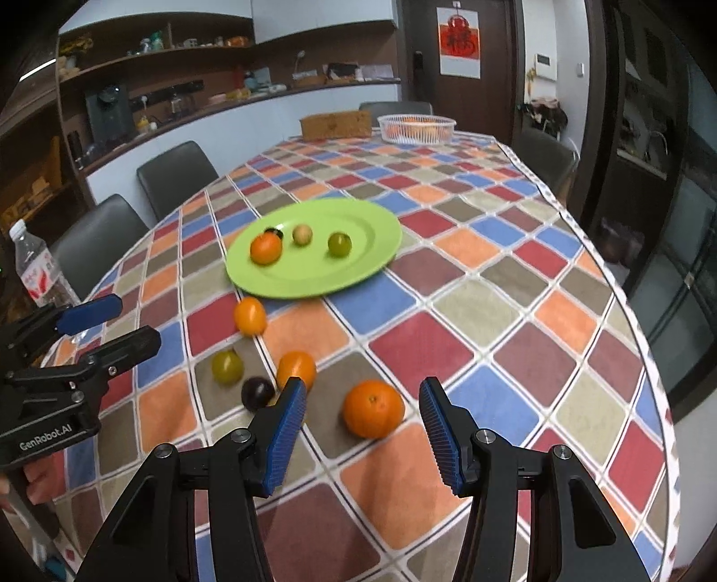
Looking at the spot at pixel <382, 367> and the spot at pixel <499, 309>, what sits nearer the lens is the spot at pixel <382, 367>.
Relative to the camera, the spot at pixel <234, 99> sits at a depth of 1453 mm.
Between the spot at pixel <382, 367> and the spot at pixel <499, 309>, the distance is 131 mm.
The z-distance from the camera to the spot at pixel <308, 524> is 134 mm.
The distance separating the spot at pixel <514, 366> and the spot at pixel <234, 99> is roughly 2310 mm.
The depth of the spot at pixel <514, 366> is 204 mm.
